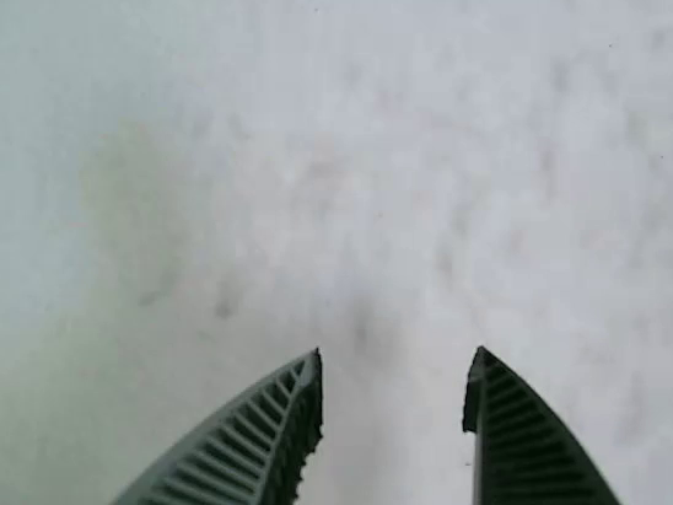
Input: Okay, the point at x=462, y=487 versus the point at x=209, y=450: which one's closer to the camera?
Output: For the point at x=462, y=487 versus the point at x=209, y=450, closer to the camera is the point at x=209, y=450.
Input: Find the depth of the point at x=597, y=11. Use millimetres.
Output: The camera is separated from the point at x=597, y=11 by 144mm.
Input: Q: distance between the point at x=356, y=285 and the point at x=603, y=311? Use millimetres.
Output: Measured point to point, the point at x=356, y=285 and the point at x=603, y=311 are 61mm apart.
